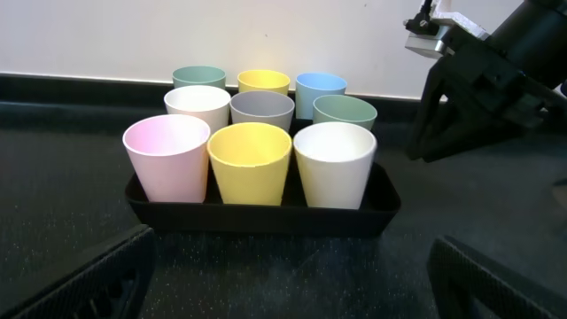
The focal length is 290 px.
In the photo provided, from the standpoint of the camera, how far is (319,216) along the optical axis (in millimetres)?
280

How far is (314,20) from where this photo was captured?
1.527 feet

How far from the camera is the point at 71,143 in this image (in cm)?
41.6

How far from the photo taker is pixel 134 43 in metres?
0.482

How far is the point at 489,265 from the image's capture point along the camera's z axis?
6.8cm

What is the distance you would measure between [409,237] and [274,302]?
0.560 feet

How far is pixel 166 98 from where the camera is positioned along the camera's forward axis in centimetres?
33.9

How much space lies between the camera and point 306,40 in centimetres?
48.0

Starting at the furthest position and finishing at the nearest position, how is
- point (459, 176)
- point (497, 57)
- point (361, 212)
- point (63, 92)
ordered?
point (63, 92) → point (459, 176) → point (361, 212) → point (497, 57)

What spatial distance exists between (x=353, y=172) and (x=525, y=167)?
41.9cm

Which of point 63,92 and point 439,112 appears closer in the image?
point 439,112

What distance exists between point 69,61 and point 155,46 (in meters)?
0.160

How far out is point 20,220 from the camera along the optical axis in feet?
0.939

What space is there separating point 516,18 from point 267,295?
270 mm

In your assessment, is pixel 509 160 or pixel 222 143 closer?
pixel 222 143

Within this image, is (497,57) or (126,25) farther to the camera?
(126,25)

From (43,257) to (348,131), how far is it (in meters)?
0.308

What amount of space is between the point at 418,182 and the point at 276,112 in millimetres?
225

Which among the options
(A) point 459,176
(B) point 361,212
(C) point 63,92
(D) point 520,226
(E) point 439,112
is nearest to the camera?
(E) point 439,112

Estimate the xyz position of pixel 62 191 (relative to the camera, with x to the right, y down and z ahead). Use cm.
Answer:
(-24.8, 3.7, 32.8)

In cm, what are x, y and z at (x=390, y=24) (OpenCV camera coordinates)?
(18.5, -22.2, 46.6)

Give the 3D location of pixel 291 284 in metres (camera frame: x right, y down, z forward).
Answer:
(0.013, 0.110, 0.252)

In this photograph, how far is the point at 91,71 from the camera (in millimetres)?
509
